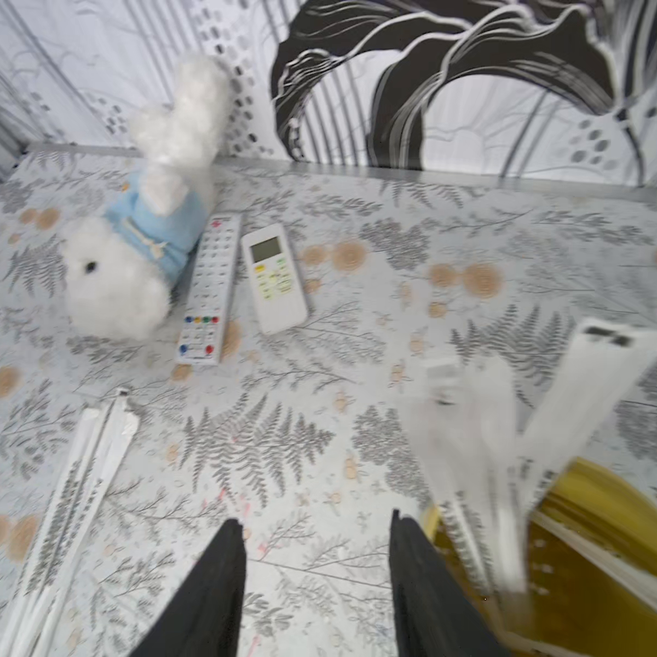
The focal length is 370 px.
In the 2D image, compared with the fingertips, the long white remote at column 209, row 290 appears higher.
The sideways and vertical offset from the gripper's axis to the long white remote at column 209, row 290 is 12.6 cm left and 6.3 cm down.
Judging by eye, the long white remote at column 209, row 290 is 41.9 cm from the camera.
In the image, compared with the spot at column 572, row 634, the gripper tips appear higher.
